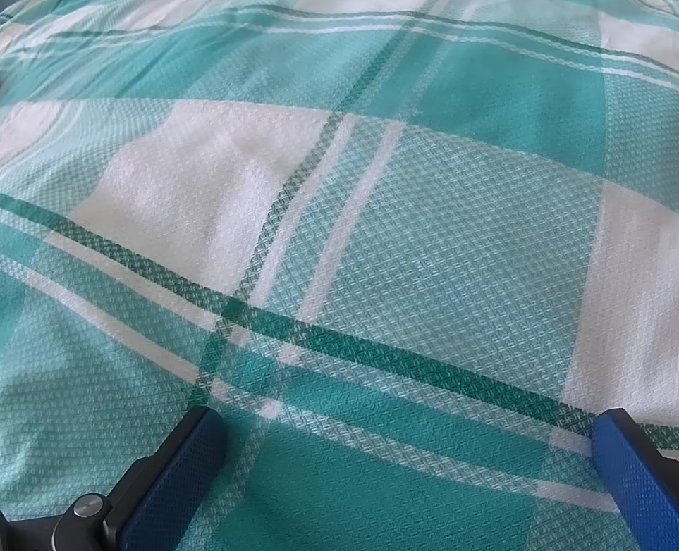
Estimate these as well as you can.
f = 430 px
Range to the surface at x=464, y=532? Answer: About 7.6 centimetres.
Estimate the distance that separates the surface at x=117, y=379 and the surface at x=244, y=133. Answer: About 9.4 centimetres.
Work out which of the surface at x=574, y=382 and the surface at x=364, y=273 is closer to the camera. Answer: The surface at x=574, y=382.
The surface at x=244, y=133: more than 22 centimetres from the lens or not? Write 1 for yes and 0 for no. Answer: 0
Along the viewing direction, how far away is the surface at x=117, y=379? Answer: About 10.1 centimetres.
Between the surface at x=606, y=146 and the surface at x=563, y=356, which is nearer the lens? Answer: The surface at x=563, y=356.
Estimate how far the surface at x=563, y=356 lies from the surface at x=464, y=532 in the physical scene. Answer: About 4.8 centimetres.
